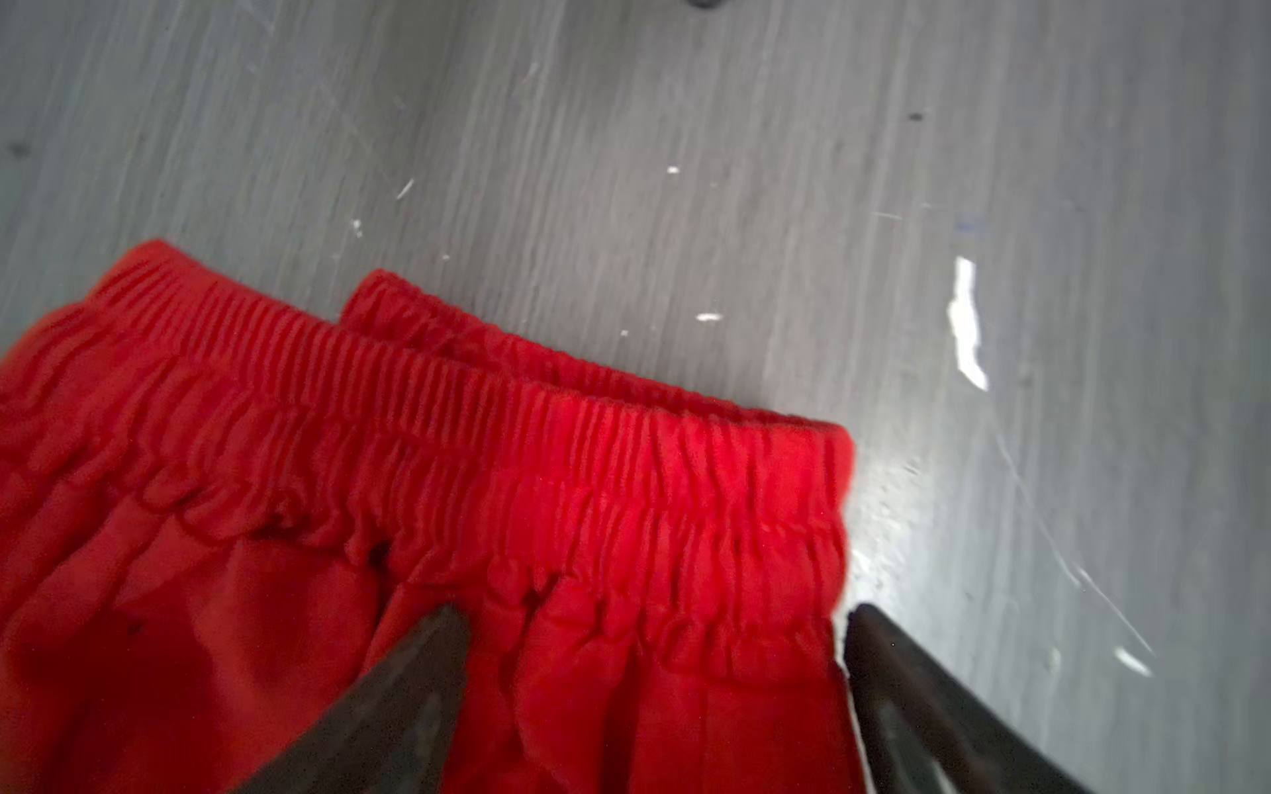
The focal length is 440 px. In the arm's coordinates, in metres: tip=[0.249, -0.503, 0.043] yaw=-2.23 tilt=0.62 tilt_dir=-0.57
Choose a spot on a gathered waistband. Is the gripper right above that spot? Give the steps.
Gathered waistband: at (550, 441)
Going straight down, the gripper lands at: (644, 639)
Gap right in the picture ≈ -0.021 m
Gap up in the picture ≈ 0.039 m
Picture right, in the arm's axes = (cos(yaw), sin(yaw)) = (cos(-2.23), sin(-2.23)) = (-0.612, -0.790)
Picture up, in the arm's axes = (-sin(yaw), cos(yaw)) = (0.790, -0.612)
Move = gap right * picture right + gap up * picture up = -0.021 * (-0.612, -0.790) + 0.039 * (0.790, -0.612) = (0.044, -0.007) m
New position = tip + move = (0.249, -0.503) + (0.044, -0.007) = (0.293, -0.510) m
Length of the move = sqrt(0.044^2 + (-0.007)^2) = 0.045 m
Lined up (within 0.02 m)? 0.045 >= 0.02, so no
